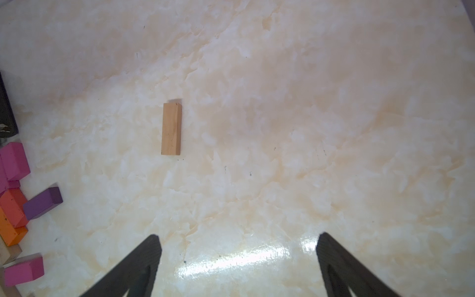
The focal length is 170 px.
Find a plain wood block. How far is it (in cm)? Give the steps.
Position in the image: (172, 108)
Edges: (162, 128), (181, 129)
Size in pixels = √((181 - 162)² + (129 - 128)²) = 19 px
True size ≈ 2.9 cm
Depth = focal length × true size / size in pixels = 170 × 2.9 / 19 = 25.9 cm
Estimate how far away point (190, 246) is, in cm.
24.9
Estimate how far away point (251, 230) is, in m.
0.24
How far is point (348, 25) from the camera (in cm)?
23.6
